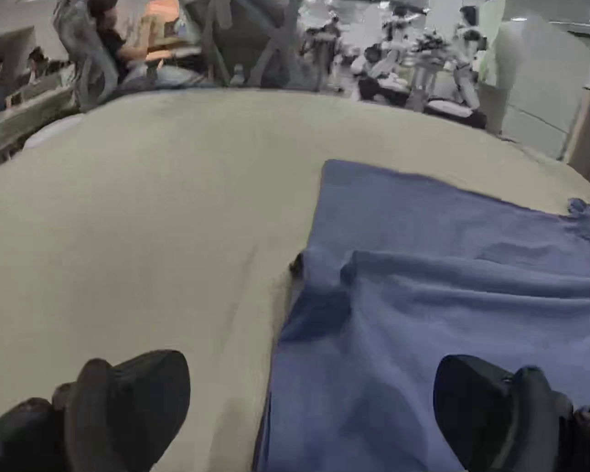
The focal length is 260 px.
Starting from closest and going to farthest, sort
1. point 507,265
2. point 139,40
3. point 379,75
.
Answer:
point 507,265, point 139,40, point 379,75

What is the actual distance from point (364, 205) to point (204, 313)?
0.632 ft

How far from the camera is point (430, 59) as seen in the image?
8.243ft

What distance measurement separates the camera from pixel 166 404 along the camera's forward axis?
6.9cm

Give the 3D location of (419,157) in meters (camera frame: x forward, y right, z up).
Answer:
(0.410, 0.216, 0.140)

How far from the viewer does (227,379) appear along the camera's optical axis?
0.415 ft

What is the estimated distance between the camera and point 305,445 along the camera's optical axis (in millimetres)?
100

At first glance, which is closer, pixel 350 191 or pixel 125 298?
pixel 125 298

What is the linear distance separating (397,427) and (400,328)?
2.57 inches

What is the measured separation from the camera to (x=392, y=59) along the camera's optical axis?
279.8 centimetres

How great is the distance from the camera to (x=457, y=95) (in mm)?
2392

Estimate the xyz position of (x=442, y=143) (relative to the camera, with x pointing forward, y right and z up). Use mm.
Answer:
(502, 331, 210)

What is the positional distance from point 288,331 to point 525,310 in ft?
0.643

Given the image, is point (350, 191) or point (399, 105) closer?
point (350, 191)

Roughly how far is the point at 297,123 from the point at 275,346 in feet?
1.507

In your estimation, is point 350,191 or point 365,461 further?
point 350,191

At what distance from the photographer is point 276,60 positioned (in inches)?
35.39

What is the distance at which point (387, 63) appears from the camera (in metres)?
2.857

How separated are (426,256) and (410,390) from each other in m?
0.106

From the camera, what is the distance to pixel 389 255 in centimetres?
19.0

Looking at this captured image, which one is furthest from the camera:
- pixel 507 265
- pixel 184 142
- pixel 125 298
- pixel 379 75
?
pixel 379 75

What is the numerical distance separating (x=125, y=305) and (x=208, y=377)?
83 mm

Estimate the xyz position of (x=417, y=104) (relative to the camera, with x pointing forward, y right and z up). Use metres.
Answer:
(2.974, 1.632, 1.782)
